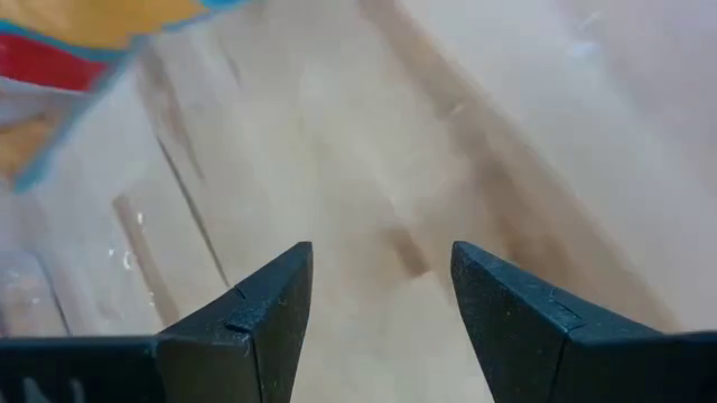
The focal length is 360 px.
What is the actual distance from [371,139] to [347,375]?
0.320 ft

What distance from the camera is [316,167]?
157 mm

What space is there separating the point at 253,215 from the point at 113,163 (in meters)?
0.094

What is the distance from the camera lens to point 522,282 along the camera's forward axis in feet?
0.257

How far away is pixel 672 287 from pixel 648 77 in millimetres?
68

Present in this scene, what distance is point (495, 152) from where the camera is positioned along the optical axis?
133 millimetres

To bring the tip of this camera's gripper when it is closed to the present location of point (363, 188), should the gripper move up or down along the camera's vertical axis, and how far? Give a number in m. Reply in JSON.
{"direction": "up", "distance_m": 0.024}

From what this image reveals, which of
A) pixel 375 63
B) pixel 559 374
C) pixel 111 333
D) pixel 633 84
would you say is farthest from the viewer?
pixel 111 333

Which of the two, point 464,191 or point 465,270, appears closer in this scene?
point 465,270

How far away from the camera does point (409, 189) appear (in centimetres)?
14.3

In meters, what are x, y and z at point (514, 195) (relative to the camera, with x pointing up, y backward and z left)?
(0.002, -0.131, -0.057)

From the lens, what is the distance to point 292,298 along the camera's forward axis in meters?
0.080

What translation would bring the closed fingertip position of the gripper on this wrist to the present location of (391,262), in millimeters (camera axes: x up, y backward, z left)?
(-6, -36, -4)

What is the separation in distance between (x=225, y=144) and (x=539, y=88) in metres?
0.135

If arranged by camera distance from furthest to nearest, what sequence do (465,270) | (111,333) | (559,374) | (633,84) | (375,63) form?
1. (111,333)
2. (375,63)
3. (633,84)
4. (465,270)
5. (559,374)

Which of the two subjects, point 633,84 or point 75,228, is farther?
point 75,228

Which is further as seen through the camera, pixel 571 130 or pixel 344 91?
pixel 344 91

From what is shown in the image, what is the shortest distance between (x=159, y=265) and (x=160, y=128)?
2.77 inches

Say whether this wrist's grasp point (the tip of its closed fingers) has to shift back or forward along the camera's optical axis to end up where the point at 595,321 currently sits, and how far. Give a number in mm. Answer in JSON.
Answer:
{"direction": "back", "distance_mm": 47}

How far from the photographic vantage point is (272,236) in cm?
16.3

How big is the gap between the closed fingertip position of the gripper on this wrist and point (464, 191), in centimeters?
4.6

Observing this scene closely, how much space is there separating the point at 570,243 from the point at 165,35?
209 mm

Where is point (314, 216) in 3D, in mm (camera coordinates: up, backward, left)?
(-7, -156, 18)

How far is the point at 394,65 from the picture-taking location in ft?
0.481

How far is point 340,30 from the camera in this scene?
155 mm

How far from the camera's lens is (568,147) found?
12.6 centimetres

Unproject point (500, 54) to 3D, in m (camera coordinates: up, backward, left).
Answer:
(0.054, -0.134, -0.053)
